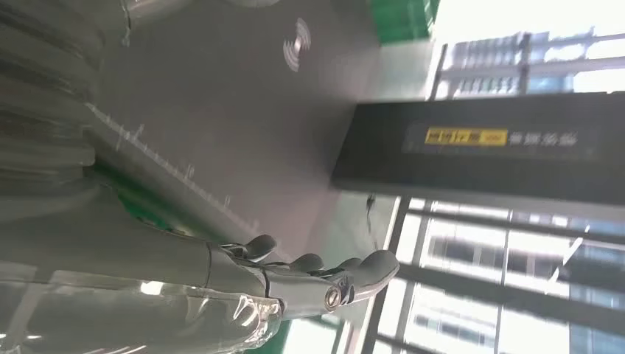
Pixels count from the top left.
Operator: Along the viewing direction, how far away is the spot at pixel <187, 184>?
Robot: 26.3 centimeters
